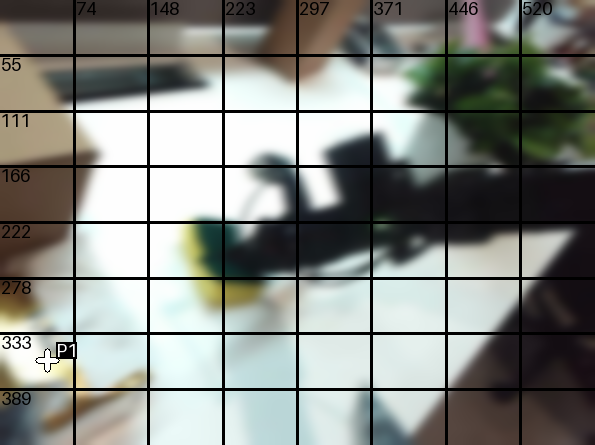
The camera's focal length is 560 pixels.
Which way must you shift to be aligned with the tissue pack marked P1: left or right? left
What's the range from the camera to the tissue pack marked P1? 16.1 inches
